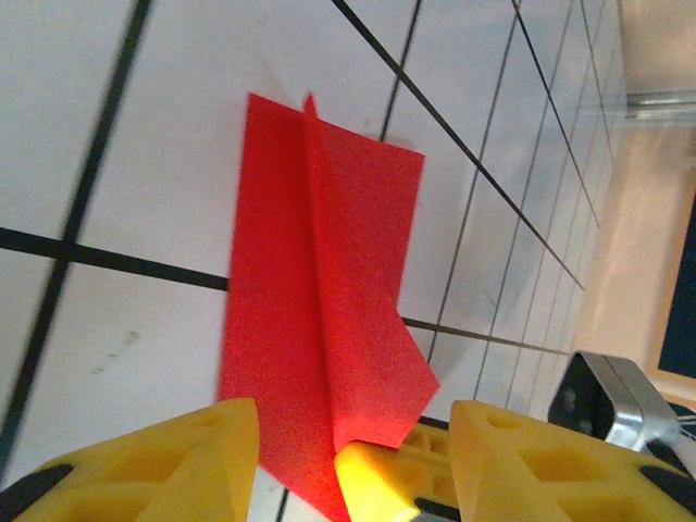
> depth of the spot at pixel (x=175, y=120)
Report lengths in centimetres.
10.7 cm
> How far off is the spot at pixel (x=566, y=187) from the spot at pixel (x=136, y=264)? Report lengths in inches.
17.5 in
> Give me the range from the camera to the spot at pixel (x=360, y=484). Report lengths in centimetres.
17.4 cm
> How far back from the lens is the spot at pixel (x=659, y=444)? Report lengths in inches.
5.6 in
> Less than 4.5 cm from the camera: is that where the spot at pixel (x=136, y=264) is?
no
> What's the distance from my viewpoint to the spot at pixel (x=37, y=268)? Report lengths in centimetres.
8.9 cm
